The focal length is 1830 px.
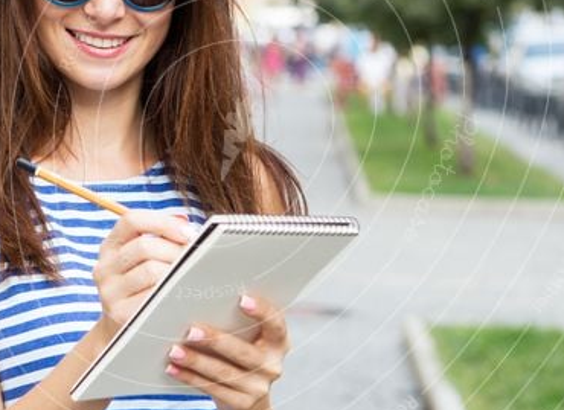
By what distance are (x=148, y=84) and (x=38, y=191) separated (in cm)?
25

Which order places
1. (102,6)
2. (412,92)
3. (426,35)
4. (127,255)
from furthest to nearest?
(412,92) > (426,35) > (102,6) > (127,255)

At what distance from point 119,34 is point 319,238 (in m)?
0.52

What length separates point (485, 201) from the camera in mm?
17023

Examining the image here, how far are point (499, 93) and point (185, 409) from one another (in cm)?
3423

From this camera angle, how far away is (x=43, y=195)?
7.24ft

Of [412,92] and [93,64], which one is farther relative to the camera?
[412,92]

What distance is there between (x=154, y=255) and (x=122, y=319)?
8 centimetres

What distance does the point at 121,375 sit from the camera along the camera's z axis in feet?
6.25

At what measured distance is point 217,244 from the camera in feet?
5.73

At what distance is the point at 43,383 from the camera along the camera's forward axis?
1.93 m

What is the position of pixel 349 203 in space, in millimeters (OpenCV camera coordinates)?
(537, -12, 14496)

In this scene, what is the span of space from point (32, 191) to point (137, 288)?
38cm

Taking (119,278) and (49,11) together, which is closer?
(119,278)

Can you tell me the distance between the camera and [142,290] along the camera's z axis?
72.2 inches

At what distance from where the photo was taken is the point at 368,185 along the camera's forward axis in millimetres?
16680

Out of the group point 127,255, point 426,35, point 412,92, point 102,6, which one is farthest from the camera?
point 412,92

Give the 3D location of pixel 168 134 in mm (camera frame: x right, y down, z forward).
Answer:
(-145, -90, 2328)

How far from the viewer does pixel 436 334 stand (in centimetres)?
932

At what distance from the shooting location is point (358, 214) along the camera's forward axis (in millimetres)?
15156

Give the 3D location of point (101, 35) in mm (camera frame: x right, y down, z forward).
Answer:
(-221, -207, 2223)

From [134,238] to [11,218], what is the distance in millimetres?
332

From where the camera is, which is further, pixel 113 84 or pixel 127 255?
pixel 113 84
